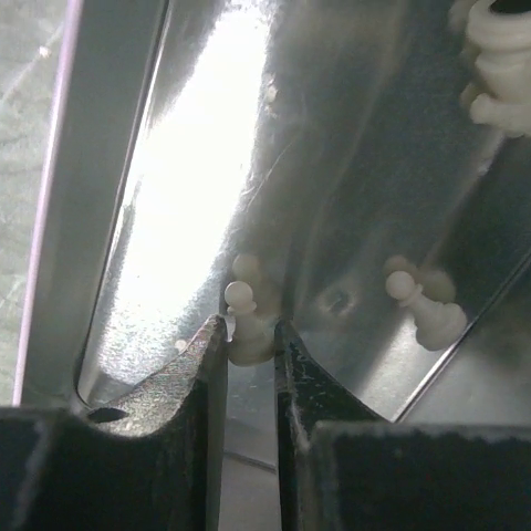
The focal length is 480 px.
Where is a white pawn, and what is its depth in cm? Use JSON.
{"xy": [439, 318], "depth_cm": 13.8}
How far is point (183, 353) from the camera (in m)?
0.108
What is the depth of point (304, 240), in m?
0.138
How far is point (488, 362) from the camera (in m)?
0.137
